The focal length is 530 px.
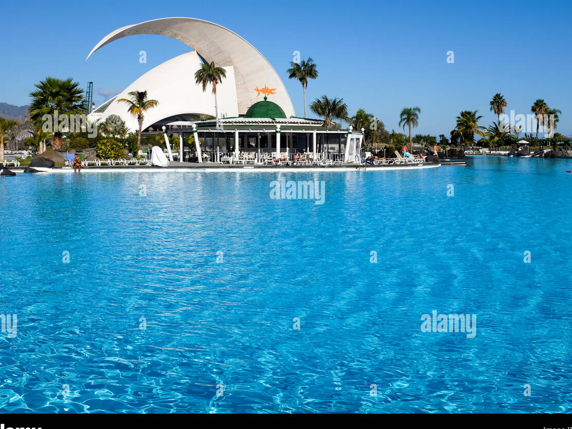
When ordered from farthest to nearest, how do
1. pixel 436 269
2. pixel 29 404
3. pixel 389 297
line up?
pixel 436 269, pixel 389 297, pixel 29 404

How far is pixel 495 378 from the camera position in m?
5.97

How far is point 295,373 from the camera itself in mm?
6201

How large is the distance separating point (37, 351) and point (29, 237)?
7.96 meters

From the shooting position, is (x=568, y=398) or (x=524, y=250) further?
(x=524, y=250)

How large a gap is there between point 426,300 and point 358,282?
1.43 m

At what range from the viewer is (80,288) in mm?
9337

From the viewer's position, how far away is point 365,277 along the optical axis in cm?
1012

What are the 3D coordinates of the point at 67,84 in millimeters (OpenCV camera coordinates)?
(-17523, -10443, 42642)

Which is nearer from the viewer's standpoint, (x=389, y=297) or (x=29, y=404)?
(x=29, y=404)

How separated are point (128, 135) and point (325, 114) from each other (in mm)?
26079

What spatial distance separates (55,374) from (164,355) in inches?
48.5

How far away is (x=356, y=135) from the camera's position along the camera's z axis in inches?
1756

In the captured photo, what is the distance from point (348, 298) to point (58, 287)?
5104 mm

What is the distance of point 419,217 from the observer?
56.6 ft

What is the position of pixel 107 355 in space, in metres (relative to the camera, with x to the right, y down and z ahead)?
(-2.22, 1.76, 6.61)

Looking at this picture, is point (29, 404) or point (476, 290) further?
point (476, 290)

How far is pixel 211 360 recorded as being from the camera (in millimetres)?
6477

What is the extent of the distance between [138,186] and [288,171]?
40.0 feet

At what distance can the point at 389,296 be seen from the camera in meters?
9.03

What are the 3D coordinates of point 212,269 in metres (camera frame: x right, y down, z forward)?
(-1.44, 1.09, 10.38)

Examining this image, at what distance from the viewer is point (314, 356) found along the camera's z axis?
6626mm

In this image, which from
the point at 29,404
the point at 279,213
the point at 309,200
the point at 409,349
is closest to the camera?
the point at 29,404
